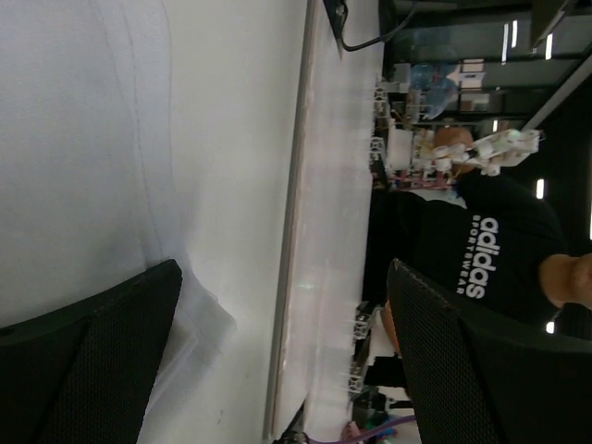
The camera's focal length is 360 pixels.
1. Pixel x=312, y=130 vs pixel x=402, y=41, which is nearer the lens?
Pixel x=312, y=130.
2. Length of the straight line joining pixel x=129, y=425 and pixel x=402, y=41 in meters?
4.565 m.
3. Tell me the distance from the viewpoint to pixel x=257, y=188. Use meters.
0.255 m.
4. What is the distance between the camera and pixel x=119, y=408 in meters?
0.099 m.
